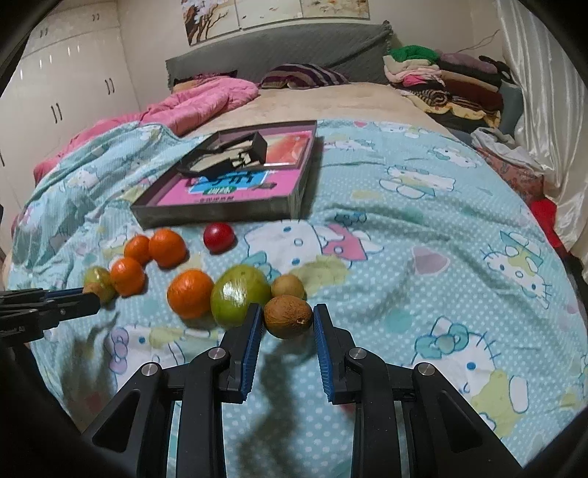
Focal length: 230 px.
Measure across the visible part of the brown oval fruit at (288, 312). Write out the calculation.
True span ≈ 2.4 cm
Edge pixels: (288, 294), (288, 339)
Span in the image = 339 - 294 = 45 px
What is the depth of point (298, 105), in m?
0.702
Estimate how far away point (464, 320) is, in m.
0.126
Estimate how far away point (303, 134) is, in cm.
39.8
